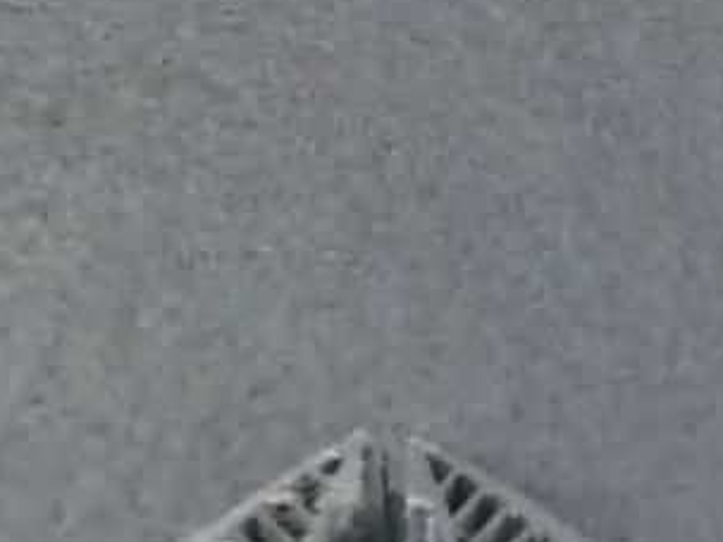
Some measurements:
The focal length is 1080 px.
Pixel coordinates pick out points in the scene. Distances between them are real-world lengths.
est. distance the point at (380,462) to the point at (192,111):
6 centimetres.
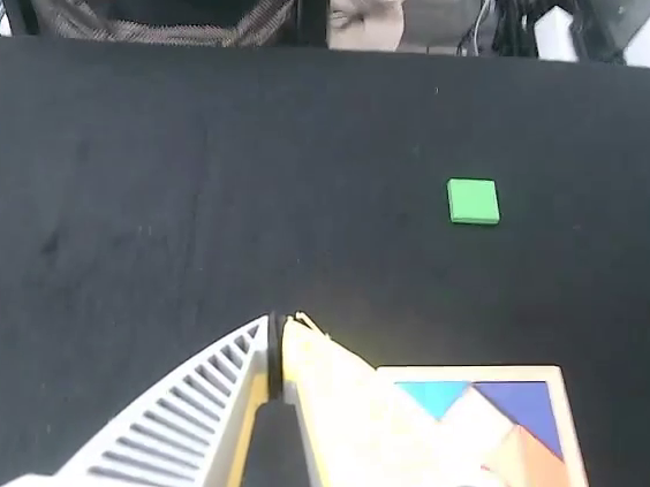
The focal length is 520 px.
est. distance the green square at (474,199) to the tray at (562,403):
16 centimetres.
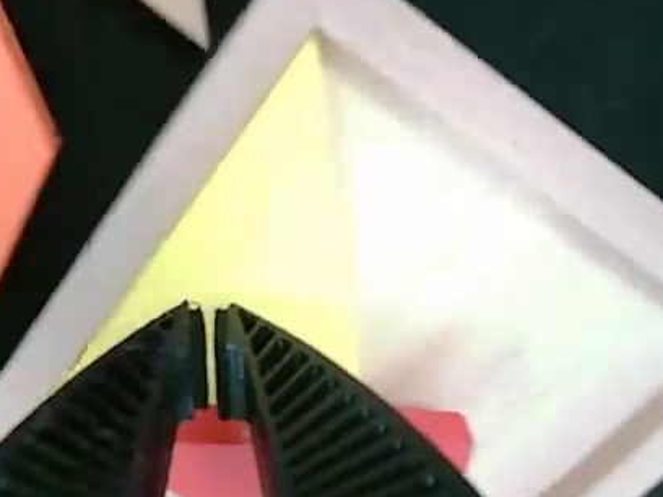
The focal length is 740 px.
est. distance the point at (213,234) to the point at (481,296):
6 centimetres.
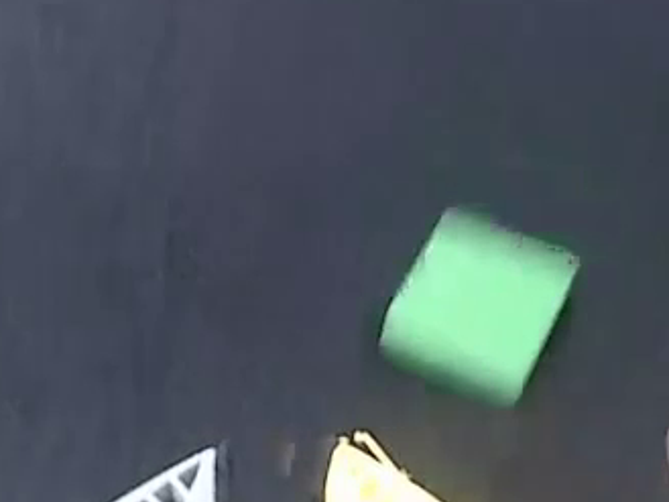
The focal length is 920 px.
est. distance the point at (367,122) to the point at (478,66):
4 centimetres.
